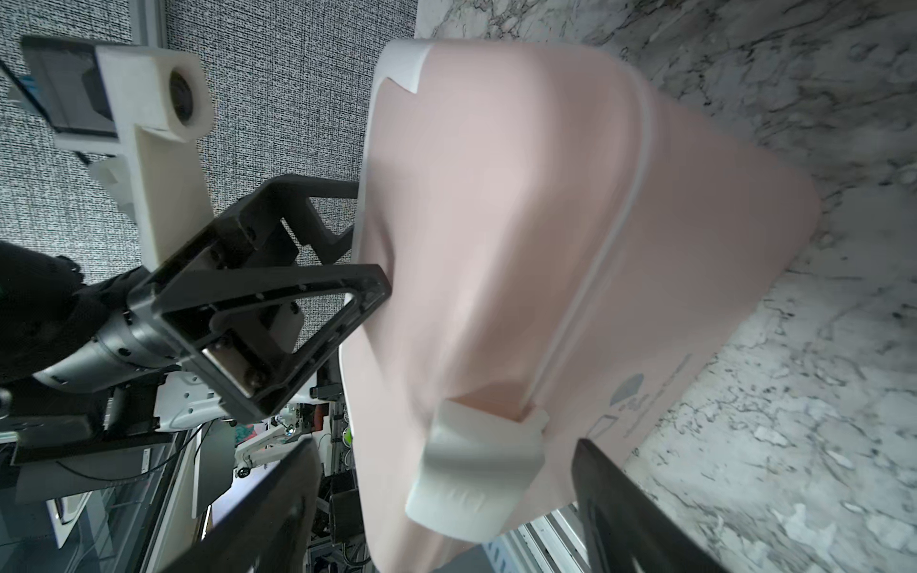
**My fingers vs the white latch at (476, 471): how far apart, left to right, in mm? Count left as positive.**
-8

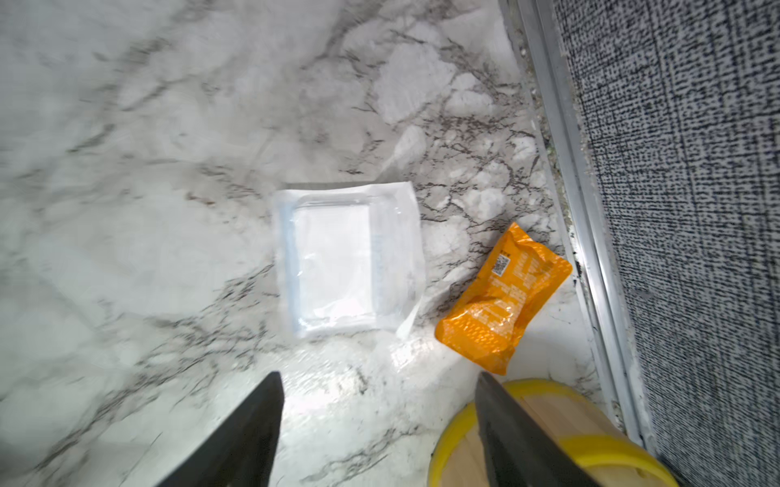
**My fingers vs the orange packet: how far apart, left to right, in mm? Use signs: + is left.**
-85

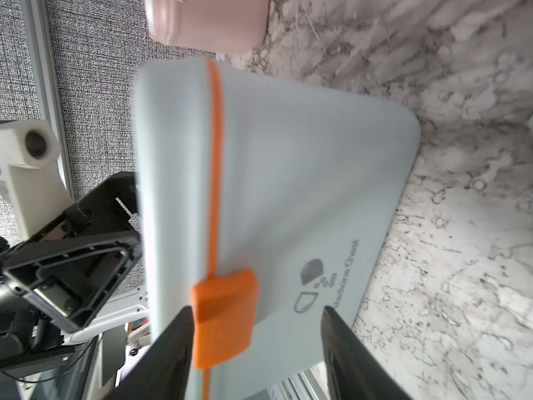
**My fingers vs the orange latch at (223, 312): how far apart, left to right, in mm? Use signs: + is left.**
15

